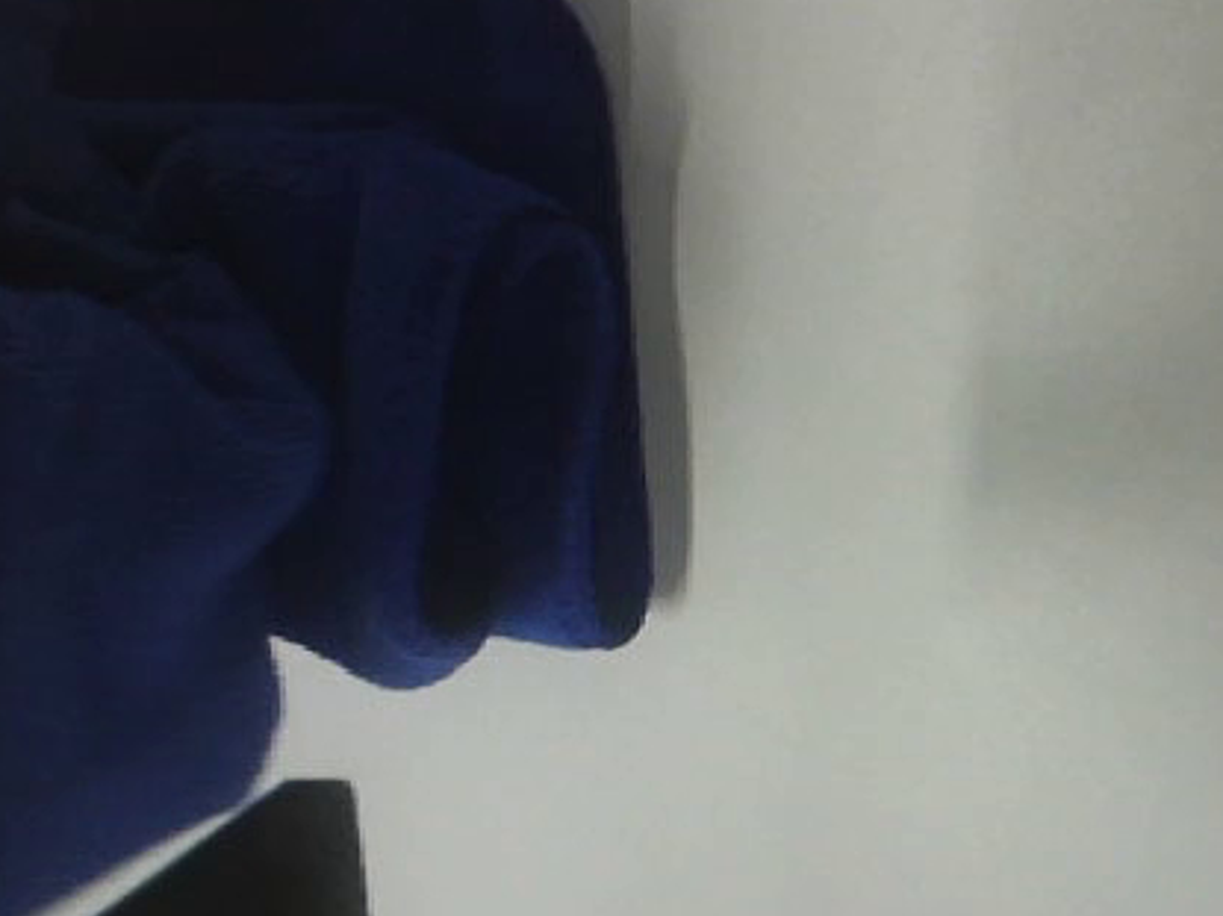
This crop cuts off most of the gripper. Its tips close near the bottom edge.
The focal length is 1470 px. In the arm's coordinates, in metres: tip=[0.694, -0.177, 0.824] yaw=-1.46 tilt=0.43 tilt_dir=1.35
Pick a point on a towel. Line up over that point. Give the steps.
Towel: at (213, 301)
Spot straight below the gripper: (1068, 604)
Error right in the picture ≈ -0.095 m
Error up in the picture ≈ 0.039 m
Picture right, in the arm's axes = (cos(yaw), sin(yaw)) = (cos(-1.46), sin(-1.46)) = (0.111, -0.994)
Picture up, in the arm's axes = (-sin(yaw), cos(yaw)) = (0.994, 0.111)
Move = error right × picture right + error up × picture up = -0.095 × (0.111, -0.994) + 0.039 × (0.994, 0.111) = (0.028, 0.099) m
Target = tip + move = (0.694, -0.177) + (0.028, 0.099) = (0.722, -0.078) m
Length of the move = √(0.028² + 0.099²) = 0.103 m
Lined up before the move (within 0.02 m)? 0.103 ≥ 0.02, so no
